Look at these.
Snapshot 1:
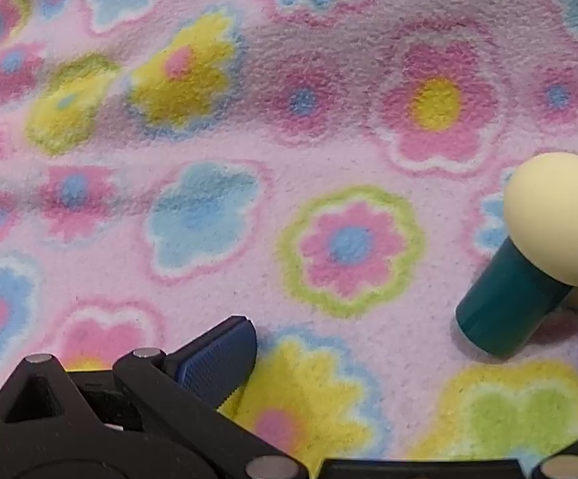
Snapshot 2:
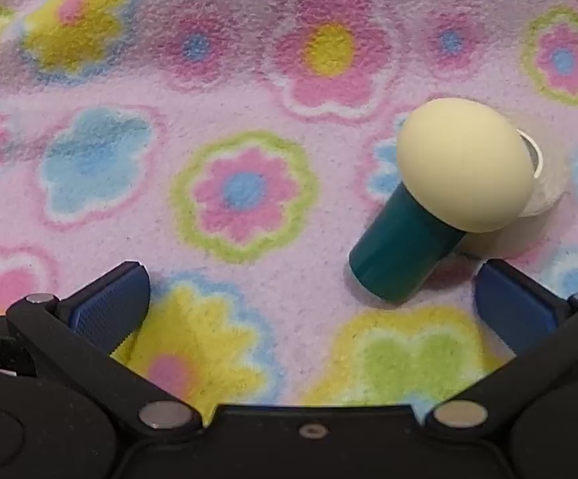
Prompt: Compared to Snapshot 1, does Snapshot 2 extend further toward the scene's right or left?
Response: right

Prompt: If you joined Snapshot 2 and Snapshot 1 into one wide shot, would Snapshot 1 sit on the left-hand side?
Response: yes

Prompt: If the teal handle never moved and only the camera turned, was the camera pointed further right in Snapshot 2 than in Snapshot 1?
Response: yes

